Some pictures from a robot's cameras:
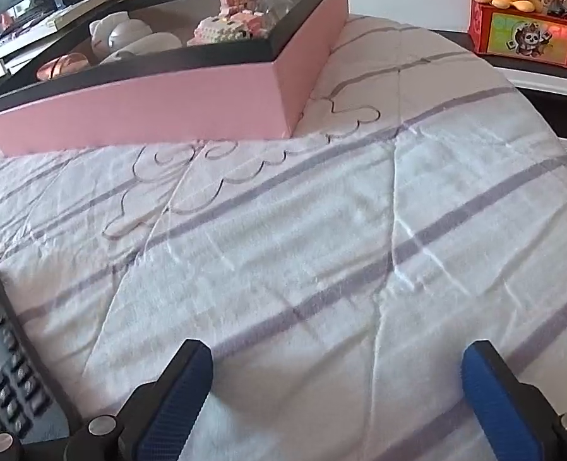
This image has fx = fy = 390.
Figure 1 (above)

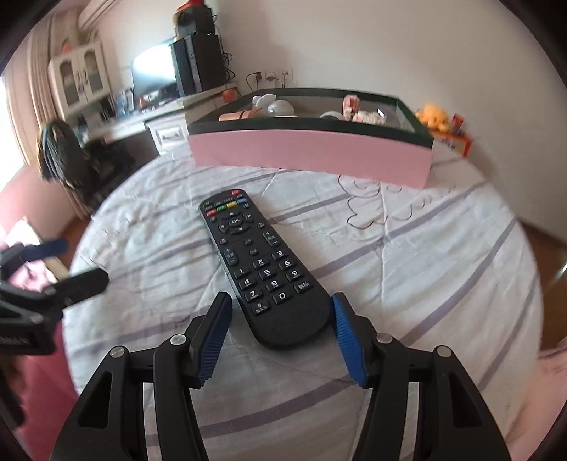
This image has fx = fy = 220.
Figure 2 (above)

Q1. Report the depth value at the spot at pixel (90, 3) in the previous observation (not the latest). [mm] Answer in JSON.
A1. {"estimate_mm": 942}

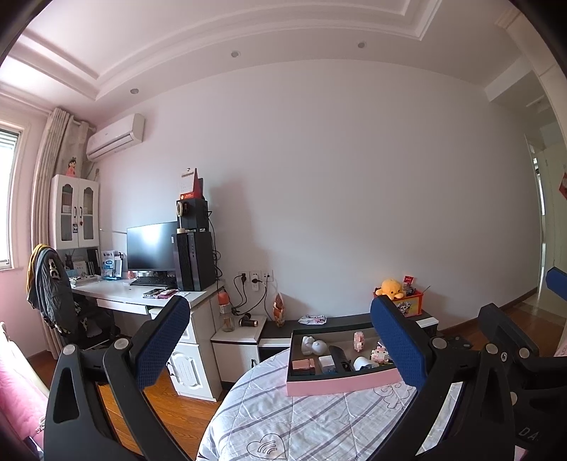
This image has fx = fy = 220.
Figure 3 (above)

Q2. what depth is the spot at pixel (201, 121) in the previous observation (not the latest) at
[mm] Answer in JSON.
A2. {"estimate_mm": 250}

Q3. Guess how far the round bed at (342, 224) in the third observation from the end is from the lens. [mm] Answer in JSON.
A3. {"estimate_mm": 157}

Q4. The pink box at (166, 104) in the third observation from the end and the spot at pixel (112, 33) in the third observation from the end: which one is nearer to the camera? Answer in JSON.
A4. {"estimate": "pink box at (166, 104) in the third observation from the end"}

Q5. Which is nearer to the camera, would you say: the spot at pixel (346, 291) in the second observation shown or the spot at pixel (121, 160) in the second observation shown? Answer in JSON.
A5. {"estimate": "spot at pixel (346, 291) in the second observation shown"}

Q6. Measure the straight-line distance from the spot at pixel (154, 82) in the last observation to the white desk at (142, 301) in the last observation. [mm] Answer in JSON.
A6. {"estimate_mm": 1980}

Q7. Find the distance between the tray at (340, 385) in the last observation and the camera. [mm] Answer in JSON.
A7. {"estimate_mm": 366}

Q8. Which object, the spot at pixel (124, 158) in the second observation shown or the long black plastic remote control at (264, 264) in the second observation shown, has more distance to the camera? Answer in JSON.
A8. {"estimate": "spot at pixel (124, 158) in the second observation shown"}

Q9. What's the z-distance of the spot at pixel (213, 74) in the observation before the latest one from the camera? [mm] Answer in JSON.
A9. {"estimate_mm": 946}

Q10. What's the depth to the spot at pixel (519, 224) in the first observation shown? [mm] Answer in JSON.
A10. {"estimate_mm": 140}

